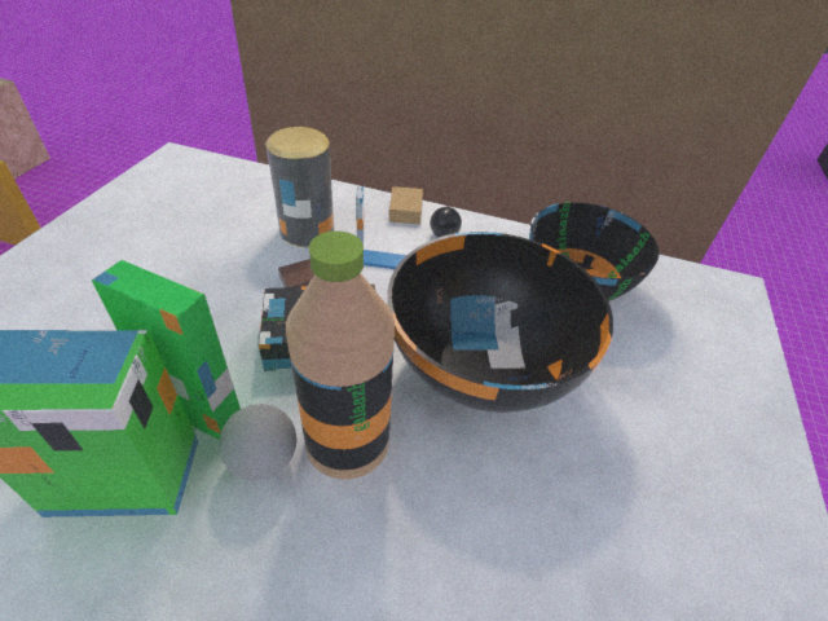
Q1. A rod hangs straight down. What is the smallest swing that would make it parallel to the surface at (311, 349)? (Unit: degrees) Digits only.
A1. 28

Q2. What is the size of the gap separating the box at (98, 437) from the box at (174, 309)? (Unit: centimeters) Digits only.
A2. 0.8

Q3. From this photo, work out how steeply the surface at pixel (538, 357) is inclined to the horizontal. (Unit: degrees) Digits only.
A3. 38

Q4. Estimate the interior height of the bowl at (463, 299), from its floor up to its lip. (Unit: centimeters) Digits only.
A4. 8.5

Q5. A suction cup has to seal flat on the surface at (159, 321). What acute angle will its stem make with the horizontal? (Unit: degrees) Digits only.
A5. 0

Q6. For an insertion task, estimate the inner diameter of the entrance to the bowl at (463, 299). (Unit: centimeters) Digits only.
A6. 18.2

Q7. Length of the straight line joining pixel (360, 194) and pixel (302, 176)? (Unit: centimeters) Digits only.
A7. 6.9

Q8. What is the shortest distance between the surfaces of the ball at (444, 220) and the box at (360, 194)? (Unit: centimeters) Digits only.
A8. 7.9

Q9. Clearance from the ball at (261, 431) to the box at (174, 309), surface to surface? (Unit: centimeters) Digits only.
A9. 0.9

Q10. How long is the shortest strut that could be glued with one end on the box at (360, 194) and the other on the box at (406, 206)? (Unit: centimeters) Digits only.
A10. 3.9

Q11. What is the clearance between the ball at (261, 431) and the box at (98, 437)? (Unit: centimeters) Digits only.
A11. 2.7

